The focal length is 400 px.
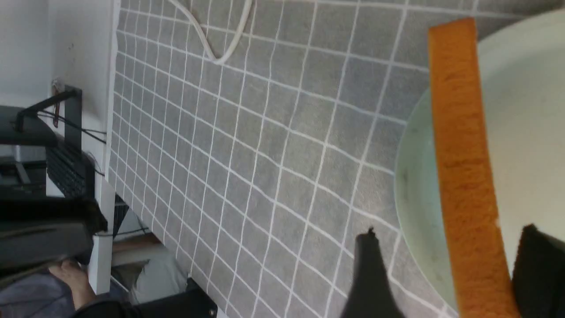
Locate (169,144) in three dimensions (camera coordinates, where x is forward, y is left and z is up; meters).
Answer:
(0.622, 0.189, 0.034)

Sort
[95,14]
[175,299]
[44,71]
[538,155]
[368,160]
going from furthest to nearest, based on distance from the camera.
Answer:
1. [44,71]
2. [95,14]
3. [175,299]
4. [368,160]
5. [538,155]

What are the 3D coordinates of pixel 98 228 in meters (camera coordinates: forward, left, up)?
(0.258, 0.123, -0.040)

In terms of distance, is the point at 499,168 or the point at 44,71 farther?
the point at 44,71

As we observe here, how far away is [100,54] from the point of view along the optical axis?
923mm

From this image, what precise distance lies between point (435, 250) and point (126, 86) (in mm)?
665

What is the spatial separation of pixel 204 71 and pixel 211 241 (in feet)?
0.736

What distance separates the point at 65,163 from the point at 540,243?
126.9 centimetres

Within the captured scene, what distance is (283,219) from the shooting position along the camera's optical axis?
1.348ft

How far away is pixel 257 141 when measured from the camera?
44.0 centimetres

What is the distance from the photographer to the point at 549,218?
0.732ft

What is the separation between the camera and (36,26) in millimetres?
1382

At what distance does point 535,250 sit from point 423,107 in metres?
0.185

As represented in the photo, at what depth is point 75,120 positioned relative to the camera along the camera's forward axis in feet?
3.731

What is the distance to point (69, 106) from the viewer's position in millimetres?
1166

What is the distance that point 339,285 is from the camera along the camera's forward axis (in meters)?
0.353

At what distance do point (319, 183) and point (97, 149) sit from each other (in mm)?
799

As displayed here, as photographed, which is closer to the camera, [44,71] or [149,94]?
[149,94]

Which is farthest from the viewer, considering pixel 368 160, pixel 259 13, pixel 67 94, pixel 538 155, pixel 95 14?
pixel 67 94

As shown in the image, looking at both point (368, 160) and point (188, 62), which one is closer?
point (368, 160)

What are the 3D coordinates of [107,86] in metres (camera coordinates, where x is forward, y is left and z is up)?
(0.897, 0.410, 0.177)

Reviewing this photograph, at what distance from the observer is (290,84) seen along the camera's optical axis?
39.1 centimetres

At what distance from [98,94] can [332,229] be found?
0.806 meters
